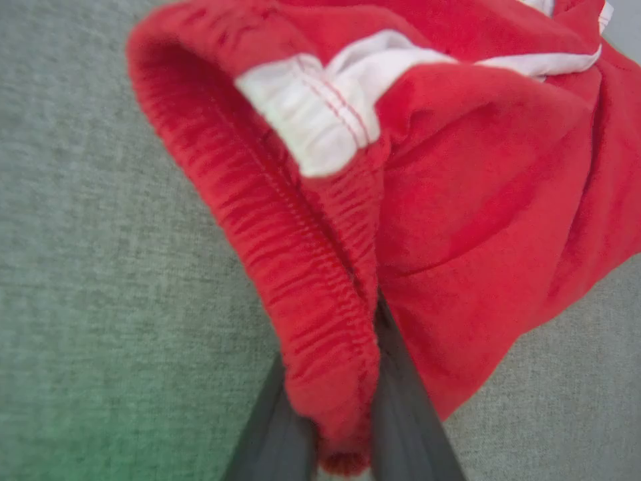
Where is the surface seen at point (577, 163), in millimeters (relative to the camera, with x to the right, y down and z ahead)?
(108, -32, 126)

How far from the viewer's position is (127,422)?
0.08 metres

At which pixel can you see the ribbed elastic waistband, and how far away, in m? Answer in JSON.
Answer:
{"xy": [304, 268], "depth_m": 0.066}

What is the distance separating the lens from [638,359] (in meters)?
0.18

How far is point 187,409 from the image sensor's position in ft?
0.28

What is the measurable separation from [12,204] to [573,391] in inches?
8.51

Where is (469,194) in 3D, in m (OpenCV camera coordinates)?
(0.046, -0.015, 0.099)

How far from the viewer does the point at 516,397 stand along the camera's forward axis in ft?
0.43

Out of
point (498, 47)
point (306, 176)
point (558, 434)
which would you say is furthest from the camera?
point (558, 434)

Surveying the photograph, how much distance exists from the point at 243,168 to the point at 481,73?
70mm

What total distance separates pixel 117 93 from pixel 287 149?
0.05 metres

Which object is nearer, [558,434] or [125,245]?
[125,245]

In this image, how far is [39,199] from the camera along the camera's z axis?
77mm

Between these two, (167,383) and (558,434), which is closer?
(167,383)

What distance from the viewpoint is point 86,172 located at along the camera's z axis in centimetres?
8.1

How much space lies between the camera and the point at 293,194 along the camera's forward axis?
68 millimetres

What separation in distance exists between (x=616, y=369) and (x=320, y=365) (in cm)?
19.9

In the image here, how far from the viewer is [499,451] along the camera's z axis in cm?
12.6
